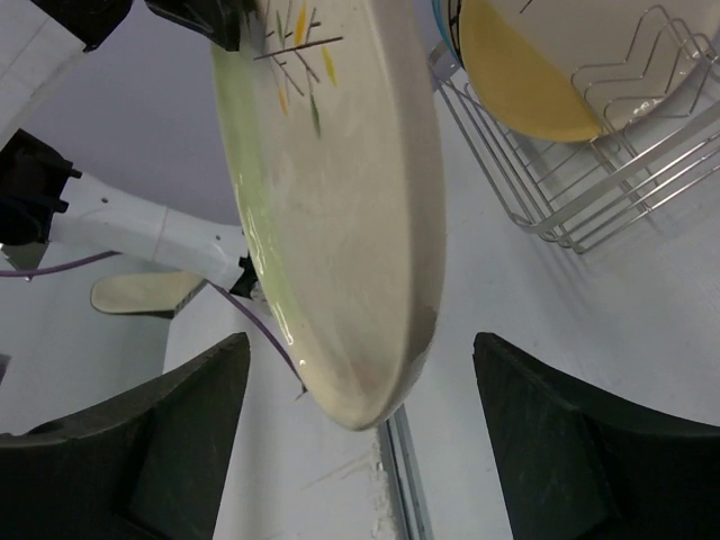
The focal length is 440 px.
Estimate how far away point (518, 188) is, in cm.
48.7
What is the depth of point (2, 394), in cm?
164.1
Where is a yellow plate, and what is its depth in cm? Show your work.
Location: (523, 79)
Opposite edges: (459, 29), (577, 141)
Size in the image = √((577 − 459)² + (141 − 29)²) = 163 px
Real size ≈ 15.0 cm
Depth = focal length × real size ÷ size in the image = 440 × 15.0 ÷ 163 = 40.5 cm
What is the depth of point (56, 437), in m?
0.065
